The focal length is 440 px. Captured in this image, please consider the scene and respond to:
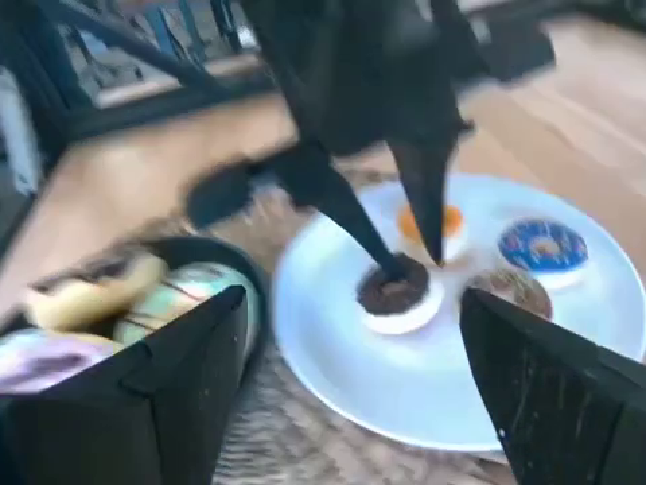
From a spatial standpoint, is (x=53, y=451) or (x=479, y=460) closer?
(x=53, y=451)

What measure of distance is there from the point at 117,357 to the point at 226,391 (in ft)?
0.088

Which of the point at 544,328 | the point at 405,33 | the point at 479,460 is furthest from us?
the point at 479,460

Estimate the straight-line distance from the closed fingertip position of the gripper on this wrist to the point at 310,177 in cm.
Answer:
12.0

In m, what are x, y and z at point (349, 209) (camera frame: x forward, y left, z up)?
(0.224, -0.013, 0.017)

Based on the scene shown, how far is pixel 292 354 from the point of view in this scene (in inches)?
9.25

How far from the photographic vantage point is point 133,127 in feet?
1.934

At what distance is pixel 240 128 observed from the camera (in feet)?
1.722

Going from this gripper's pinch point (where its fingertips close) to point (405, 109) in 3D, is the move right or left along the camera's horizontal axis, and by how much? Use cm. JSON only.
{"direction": "right", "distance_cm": 2.4}

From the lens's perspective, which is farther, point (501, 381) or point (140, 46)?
point (140, 46)

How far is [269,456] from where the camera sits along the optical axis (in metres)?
0.212

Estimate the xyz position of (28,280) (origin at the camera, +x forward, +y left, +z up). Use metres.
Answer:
(0.373, 0.254, -0.033)

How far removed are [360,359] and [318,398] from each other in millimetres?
31

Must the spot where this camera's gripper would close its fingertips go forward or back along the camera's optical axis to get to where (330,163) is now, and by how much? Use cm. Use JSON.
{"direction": "forward", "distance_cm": 10.6}

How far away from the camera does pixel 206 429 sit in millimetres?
77

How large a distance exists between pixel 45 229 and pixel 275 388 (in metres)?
0.331

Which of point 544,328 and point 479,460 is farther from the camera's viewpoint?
point 479,460

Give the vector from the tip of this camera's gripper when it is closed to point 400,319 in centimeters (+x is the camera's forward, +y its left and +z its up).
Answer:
(13.2, -3.3, -2.4)

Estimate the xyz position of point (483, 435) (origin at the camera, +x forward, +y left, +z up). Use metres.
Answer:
(0.186, -0.068, -0.082)

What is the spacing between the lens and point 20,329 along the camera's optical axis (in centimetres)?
26.7

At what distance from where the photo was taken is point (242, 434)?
223 mm

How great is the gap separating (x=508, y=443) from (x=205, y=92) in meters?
0.587

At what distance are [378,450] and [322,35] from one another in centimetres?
18.6

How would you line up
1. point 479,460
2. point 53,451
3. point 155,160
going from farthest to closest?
point 155,160 > point 479,460 > point 53,451

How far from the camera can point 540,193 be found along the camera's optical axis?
11.23 inches

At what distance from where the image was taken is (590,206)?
1.032ft

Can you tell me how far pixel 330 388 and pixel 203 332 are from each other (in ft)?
0.505
